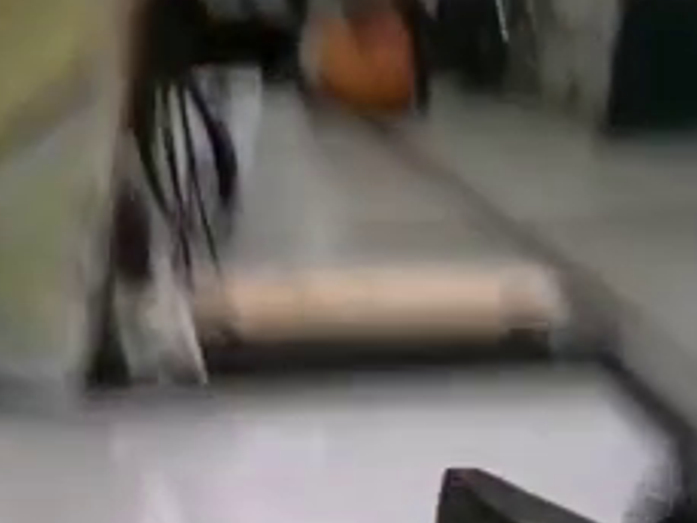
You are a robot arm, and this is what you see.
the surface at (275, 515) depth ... 0.560 m.
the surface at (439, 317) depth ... 0.789 m.
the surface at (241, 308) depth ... 0.772 m.
